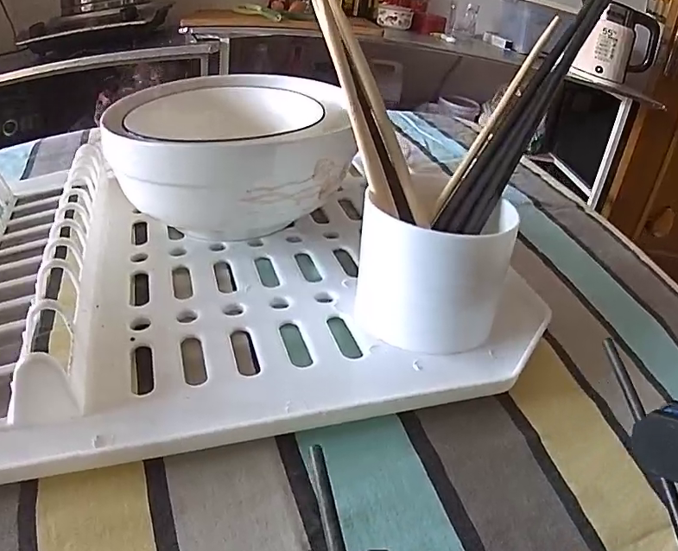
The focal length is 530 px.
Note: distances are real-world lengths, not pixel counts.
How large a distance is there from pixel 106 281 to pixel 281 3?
1.225 meters

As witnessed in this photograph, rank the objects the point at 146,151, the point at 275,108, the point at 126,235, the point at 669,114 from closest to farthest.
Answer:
the point at 146,151 → the point at 126,235 → the point at 275,108 → the point at 669,114

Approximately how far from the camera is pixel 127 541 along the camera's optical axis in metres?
0.153

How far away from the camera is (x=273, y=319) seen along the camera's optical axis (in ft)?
0.816

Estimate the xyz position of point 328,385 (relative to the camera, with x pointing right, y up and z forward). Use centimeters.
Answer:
(-0.4, -4.4, 20.9)

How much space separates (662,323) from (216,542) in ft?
1.001

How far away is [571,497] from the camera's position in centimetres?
18.7

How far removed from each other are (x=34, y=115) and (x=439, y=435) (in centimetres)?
136.3

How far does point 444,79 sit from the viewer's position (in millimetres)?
1606

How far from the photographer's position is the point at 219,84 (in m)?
0.351

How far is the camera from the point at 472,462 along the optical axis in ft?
0.646

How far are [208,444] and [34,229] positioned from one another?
230mm

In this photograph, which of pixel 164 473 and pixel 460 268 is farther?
pixel 460 268

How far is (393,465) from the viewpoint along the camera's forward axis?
0.629 feet

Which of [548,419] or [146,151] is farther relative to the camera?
[146,151]

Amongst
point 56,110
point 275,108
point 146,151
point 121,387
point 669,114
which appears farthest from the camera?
point 669,114

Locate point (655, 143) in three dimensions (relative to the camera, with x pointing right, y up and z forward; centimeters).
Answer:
(92.0, 46.2, 137.1)

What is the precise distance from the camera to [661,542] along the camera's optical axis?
0.169 metres

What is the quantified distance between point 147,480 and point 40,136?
4.305 feet

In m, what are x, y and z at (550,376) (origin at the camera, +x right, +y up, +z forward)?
(0.106, -0.047, 0.247)

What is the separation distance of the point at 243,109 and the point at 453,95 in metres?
1.443

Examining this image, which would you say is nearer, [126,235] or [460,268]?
[460,268]

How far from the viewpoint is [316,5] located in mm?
243
